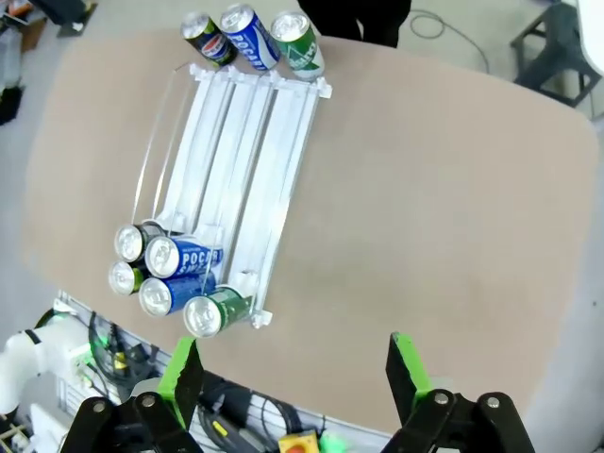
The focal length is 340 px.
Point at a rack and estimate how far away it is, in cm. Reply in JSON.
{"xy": [248, 123], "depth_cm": 52.2}
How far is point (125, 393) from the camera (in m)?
0.733
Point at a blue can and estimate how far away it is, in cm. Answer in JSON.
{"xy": [162, 297], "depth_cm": 40.7}
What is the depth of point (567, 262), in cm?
42.5
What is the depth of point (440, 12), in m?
1.288
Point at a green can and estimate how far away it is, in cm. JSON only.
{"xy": [210, 313], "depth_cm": 39.2}
